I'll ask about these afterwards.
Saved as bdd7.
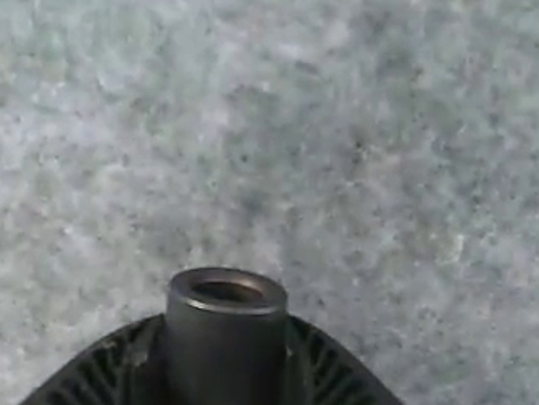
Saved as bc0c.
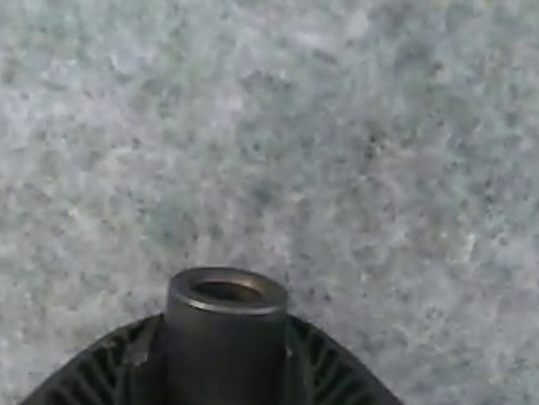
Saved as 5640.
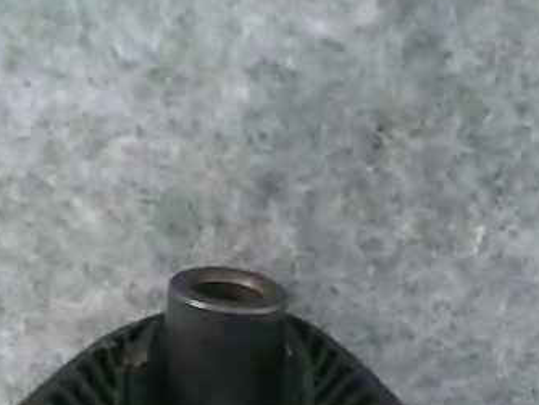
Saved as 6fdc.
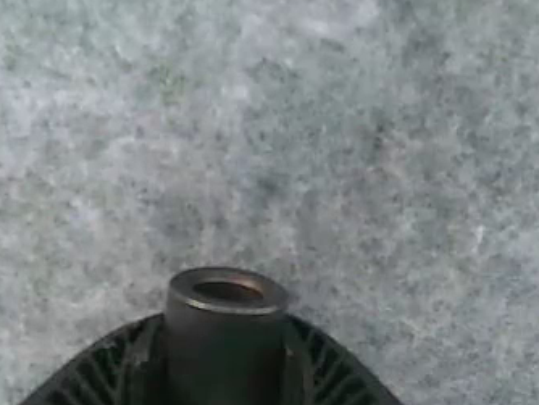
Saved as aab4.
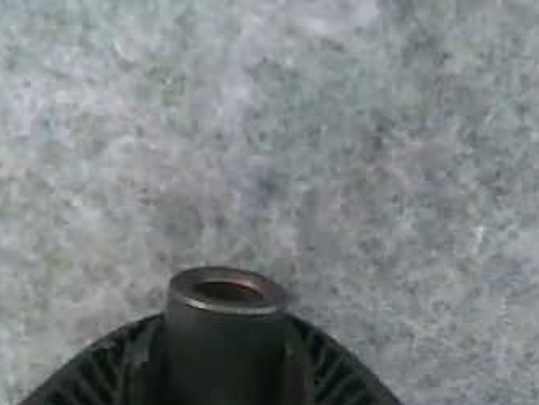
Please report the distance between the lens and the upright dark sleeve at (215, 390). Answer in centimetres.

10.5 centimetres

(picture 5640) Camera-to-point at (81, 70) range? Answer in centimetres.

11.5 centimetres

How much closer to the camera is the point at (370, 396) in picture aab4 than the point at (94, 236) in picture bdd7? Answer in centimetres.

2.2 centimetres

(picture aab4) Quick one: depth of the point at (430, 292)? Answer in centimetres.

12.4 centimetres

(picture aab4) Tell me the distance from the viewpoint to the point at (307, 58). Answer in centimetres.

11.8 centimetres

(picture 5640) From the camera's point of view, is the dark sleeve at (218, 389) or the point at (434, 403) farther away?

the point at (434, 403)

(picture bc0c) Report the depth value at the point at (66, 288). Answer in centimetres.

12.0 centimetres

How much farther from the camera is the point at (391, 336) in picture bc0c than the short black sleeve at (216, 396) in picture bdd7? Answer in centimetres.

2.1 centimetres

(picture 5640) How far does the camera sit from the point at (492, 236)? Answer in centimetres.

12.4 centimetres

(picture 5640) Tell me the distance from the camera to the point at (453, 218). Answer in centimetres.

12.3 centimetres

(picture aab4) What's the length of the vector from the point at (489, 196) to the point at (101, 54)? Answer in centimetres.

6.8 centimetres

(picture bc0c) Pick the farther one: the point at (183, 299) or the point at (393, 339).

the point at (393, 339)

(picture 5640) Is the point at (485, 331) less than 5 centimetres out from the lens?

nope

